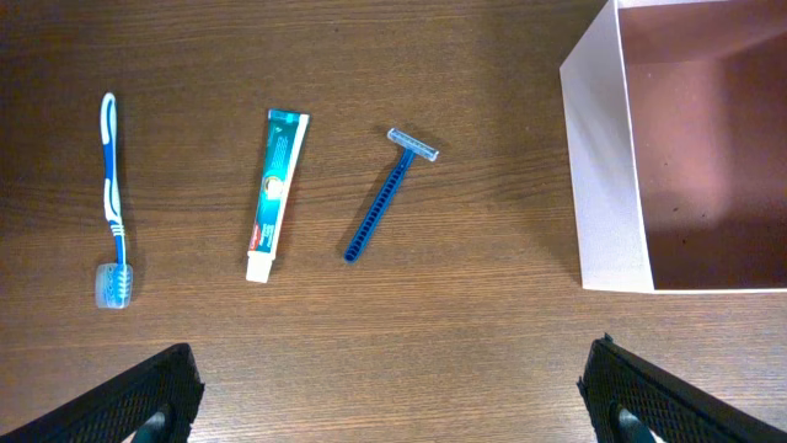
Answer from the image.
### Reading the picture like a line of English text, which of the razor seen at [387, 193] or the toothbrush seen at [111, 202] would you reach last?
The razor.

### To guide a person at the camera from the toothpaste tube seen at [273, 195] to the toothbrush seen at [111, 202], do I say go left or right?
Left.

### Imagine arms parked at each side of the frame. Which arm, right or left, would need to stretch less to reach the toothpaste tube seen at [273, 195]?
Left.

